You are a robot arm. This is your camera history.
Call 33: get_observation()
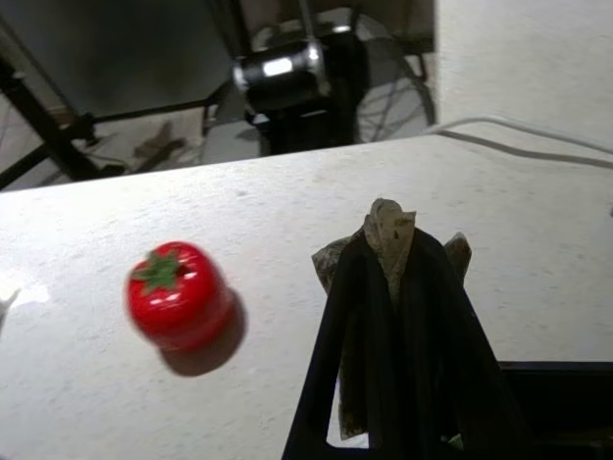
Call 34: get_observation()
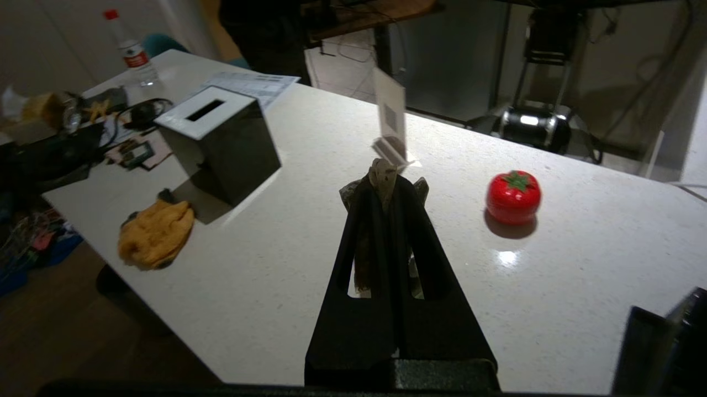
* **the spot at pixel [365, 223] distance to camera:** 11.3 centimetres
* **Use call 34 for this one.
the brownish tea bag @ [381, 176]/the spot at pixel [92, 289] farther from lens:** The spot at pixel [92, 289]
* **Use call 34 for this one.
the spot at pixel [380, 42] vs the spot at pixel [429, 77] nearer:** The spot at pixel [380, 42]
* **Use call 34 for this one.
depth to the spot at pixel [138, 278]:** 56.4 centimetres
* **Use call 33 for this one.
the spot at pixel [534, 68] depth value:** 54.8 centimetres
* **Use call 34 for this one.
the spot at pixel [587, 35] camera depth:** 133.1 centimetres
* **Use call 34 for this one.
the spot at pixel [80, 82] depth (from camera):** 187.7 centimetres
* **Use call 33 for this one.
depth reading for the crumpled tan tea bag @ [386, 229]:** 12.0 centimetres
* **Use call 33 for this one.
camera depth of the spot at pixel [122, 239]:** 58.6 centimetres
